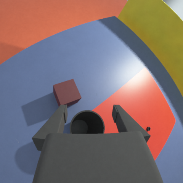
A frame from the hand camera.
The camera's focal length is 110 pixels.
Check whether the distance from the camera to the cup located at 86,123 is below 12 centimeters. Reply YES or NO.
NO
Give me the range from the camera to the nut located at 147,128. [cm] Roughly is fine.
36 centimeters
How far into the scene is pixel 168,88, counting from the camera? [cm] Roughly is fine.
51 centimeters
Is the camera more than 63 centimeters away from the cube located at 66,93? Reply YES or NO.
NO
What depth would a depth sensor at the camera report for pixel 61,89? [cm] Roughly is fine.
26 centimeters
